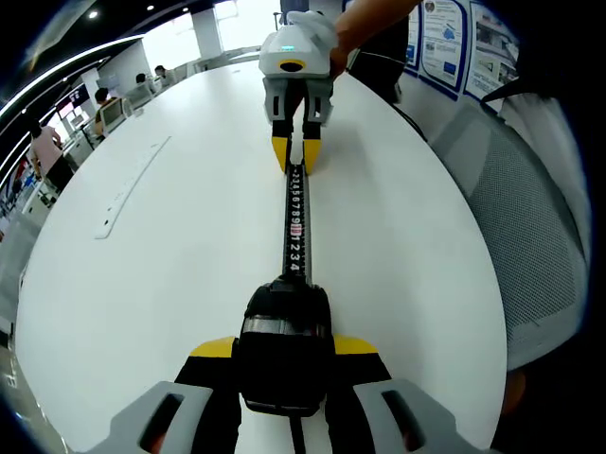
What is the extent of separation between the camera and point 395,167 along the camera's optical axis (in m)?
0.266

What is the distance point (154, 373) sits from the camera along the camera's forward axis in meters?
0.131

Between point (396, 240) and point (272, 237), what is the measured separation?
13.5cm

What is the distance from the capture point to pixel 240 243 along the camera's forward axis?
0.677 feet

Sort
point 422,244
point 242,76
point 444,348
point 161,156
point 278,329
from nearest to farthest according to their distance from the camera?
point 278,329
point 444,348
point 422,244
point 161,156
point 242,76

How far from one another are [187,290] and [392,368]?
0.680 ft

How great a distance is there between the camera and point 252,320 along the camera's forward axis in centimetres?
9.1

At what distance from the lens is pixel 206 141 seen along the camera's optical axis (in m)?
0.334

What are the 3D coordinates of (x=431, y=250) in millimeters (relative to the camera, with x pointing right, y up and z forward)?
(160, -12, 190)

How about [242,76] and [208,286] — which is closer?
[208,286]

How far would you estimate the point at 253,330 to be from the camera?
8.7cm

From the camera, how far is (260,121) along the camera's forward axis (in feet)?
1.186

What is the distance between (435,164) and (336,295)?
1.011ft

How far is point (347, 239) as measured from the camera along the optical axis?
0.202 m

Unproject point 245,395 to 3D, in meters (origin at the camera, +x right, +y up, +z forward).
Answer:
(-0.024, -0.080, 0.078)

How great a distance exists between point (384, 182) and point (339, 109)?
269 millimetres

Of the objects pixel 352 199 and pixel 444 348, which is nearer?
pixel 444 348
